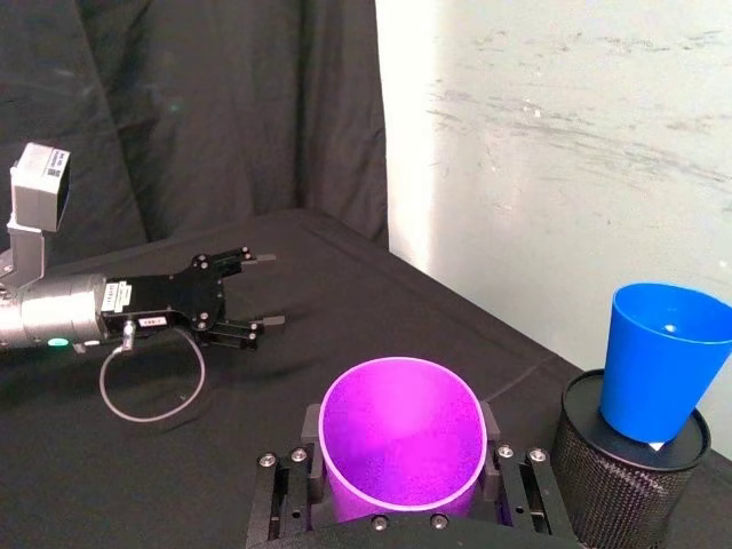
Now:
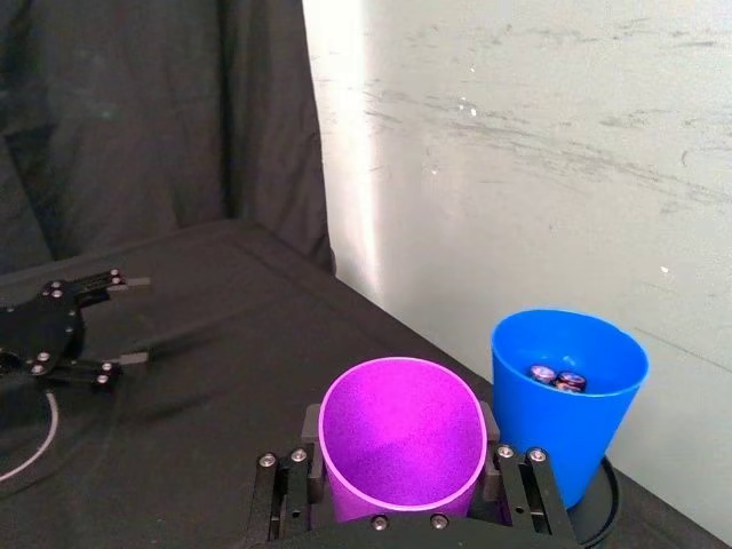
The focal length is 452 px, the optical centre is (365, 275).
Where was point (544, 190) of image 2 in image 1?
[605, 188]
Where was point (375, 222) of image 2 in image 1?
[428, 214]
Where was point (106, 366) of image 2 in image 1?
[253, 326]
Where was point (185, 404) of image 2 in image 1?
[296, 366]
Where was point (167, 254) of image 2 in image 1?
[249, 239]
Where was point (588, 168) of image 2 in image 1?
[650, 168]
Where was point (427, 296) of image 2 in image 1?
[478, 286]
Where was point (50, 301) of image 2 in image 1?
[200, 271]
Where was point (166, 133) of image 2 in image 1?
[249, 128]
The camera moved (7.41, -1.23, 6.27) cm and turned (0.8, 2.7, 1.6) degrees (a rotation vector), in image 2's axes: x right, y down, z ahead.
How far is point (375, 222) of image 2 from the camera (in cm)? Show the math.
Same point in image 1: (428, 214)
Lens distortion: small
With the camera's turn undone = (428, 214) rotated by (-0.8, -2.7, -1.6) degrees = (405, 219)
Disparity in x = 405 − 375 = 30 px
Pixels from centre = 405 − 365 = 40 px
Depth = (focal length × move right − pixels from centre × move ahead) / disparity = (452 × 7.41 − 40 × 6.27) / 30 = (3349.32 − 250.8) / 30 = 3098.52 / 30 = 103.3 cm
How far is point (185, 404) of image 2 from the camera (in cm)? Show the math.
Same point in image 1: (296, 366)
Lens distortion: small
With the camera's turn undone = (296, 366) rotated by (-0.8, -2.7, -1.6) degrees = (276, 376)
Disparity in x = 276 − 185 = 91 px
Pixels from centre = 276 − 365 = -89 px
Depth = (focal length × move right − pixels from centre × move ahead) / disparity = (452 × 7.41 − (-89) × 6.27) / 91 = (3349.32 − (-558.03)) / 91 = 3907.35 / 91 = 42.9 cm
